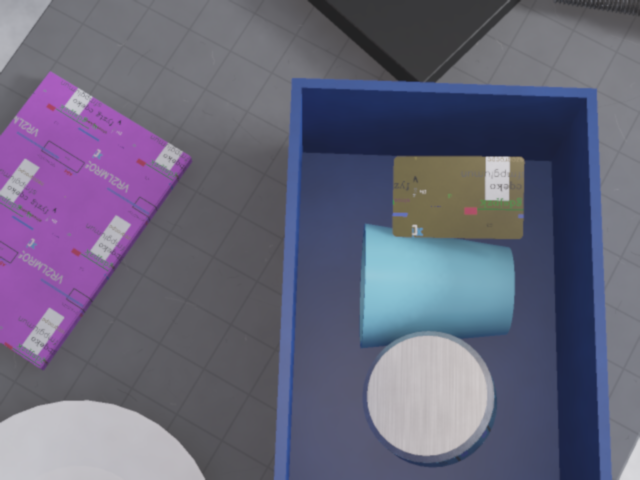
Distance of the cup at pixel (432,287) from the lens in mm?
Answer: 771 mm
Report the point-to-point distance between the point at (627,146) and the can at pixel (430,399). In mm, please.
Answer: 274 mm
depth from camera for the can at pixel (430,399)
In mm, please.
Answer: 752 mm
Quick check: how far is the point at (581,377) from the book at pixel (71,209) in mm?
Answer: 380 mm
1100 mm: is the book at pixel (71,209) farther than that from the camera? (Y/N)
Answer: N
